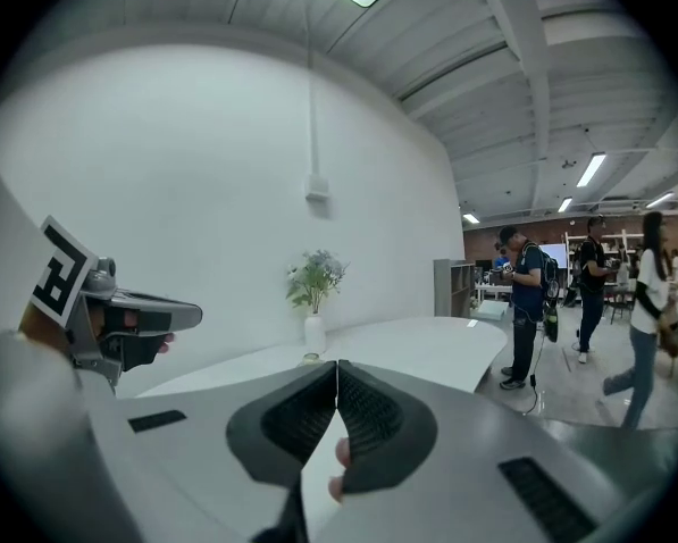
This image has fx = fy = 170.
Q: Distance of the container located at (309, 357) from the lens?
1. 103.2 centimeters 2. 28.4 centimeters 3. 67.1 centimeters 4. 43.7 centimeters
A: 2.
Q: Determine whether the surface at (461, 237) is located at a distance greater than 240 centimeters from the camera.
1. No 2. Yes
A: 1.
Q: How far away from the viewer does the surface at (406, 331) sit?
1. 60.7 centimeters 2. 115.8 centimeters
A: 1.
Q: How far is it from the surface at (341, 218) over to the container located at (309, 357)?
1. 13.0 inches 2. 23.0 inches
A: 2.
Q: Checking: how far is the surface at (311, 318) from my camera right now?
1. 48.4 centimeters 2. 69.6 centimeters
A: 1.
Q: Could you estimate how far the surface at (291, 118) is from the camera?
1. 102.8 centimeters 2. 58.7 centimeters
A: 2.
